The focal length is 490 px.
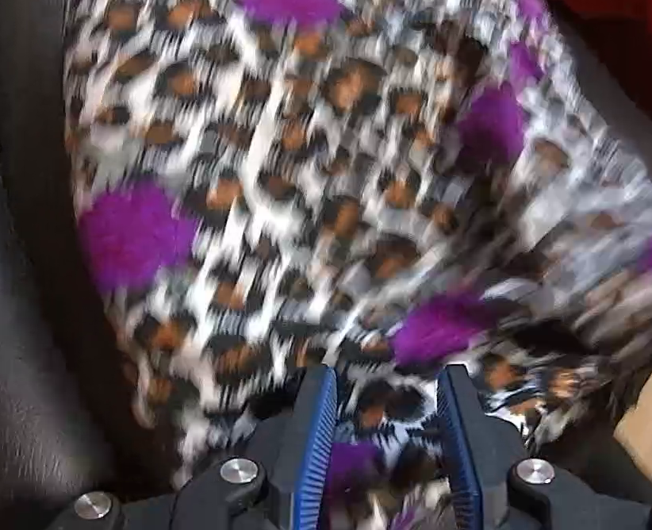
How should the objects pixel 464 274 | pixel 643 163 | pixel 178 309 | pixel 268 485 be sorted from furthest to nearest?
pixel 643 163
pixel 464 274
pixel 178 309
pixel 268 485

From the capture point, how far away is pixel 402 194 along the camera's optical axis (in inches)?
6.26

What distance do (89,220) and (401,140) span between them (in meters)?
0.103

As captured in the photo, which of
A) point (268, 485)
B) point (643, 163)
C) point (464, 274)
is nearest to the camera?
point (268, 485)

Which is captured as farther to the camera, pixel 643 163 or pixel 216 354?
pixel 643 163

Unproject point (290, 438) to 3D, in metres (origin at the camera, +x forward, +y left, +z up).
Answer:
(0.090, 0.007, -0.033)

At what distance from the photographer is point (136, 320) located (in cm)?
11.6

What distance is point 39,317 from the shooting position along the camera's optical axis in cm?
13.6

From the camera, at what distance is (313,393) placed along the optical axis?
0.106m

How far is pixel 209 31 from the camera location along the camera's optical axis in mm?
139

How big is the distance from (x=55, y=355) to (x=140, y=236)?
52mm

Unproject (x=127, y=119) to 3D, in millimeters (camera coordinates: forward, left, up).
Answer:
(123, 55, 39)

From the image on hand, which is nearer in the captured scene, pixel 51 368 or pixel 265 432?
pixel 265 432

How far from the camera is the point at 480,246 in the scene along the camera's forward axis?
0.159 meters

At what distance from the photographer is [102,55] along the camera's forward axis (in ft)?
0.418

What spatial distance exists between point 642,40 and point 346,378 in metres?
0.411

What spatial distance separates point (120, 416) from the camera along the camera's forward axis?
134 mm

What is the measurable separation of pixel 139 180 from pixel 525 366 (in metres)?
0.129

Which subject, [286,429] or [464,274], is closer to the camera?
[286,429]

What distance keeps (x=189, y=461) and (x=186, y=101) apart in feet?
0.315

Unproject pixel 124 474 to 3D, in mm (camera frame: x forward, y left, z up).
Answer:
(127, 61, -61)

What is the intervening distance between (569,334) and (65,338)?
163mm

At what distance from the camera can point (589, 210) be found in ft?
0.508
